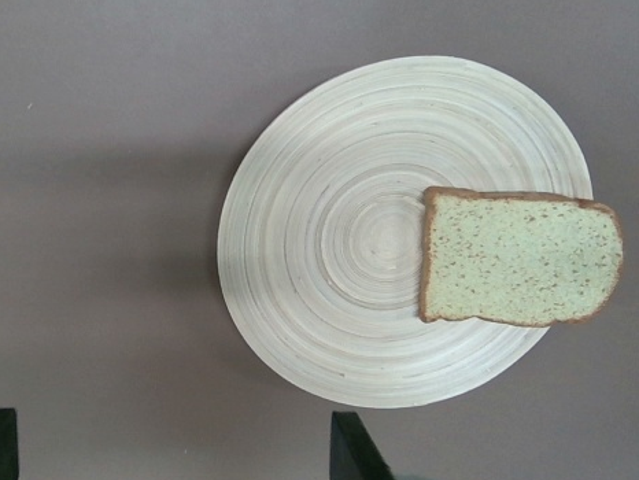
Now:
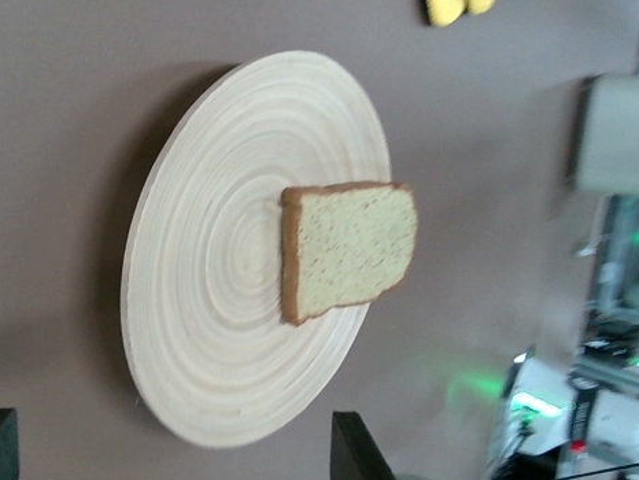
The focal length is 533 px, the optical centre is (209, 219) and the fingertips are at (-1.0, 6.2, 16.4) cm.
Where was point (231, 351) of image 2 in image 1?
[344, 321]
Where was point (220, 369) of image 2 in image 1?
[328, 331]
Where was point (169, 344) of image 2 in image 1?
[270, 293]
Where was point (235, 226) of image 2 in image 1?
[360, 213]
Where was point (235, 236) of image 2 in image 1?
[360, 221]
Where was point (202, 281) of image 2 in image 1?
[316, 252]
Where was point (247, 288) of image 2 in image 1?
[374, 272]
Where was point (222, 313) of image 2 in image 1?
[339, 285]
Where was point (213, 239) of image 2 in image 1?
[331, 219]
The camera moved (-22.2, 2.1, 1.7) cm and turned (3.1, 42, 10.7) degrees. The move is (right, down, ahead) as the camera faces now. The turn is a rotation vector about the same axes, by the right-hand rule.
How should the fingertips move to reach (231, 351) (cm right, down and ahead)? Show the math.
Match in image 1: (344, 321)
Lens distortion: small
With the camera's turn undone = (344, 321) rotated by (-3.1, -42, -10.7) degrees = (-47, 373)
Parallax in x = -47 - 231 = -278 px
Pixels from centre = -47 - 209 = -256 px
Depth = (focal length * move right - pixels from centre * move ahead) / parallax = (533 * (-22.2) - (-256) * 1.7) / (-278) = (-11832.6 - (-435.2)) / (-278) = -11397.4 / (-278) = 41.0 cm
Right of the camera = (x - centre x) * depth / focal length = (231 - 209) * 41.0 / 533 = 1.7 cm
Down from the camera = (y - centre y) * depth / focal length = (351 - 219) * 41.0 / 533 = 10.2 cm
Offset = (right, down, depth) - fingertips = (1.7, 10.2, 41.0) - (-1.0, 6.2, 16.4) = (2.7, 4.0, 24.6) cm
Is that point where the fingertips would close? no
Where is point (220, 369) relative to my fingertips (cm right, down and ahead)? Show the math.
Match in image 1: (328, 331)
Lens distortion: small
With the camera's turn undone = (328, 331) rotated by (-3.1, -42, -10.7) degrees = (-64, 390)
Parallax in x = -64 - 220 = -284 px
Pixels from centre = -64 - 209 = -273 px
Depth = (focal length * move right - pixels from centre * move ahead) / parallax = (533 * (-22.2) - (-273) * 1.7) / (-284) = (-11832.6 - (-464.1)) / (-284) = -11368.5 / (-284) = 40.0 cm
Right of the camera = (x - centre x) * depth / focal length = (220 - 209) * 40.0 / 533 = 0.8 cm
Down from the camera = (y - centre y) * depth / focal length = (369 - 219) * 40.0 / 533 = 11.3 cm
Offset = (right, down, depth) - fingertips = (0.8, 11.3, 40.0) - (-1.0, 6.2, 16.4) = (1.8, 5.1, 23.6) cm
Is that point where the fingertips would close? no
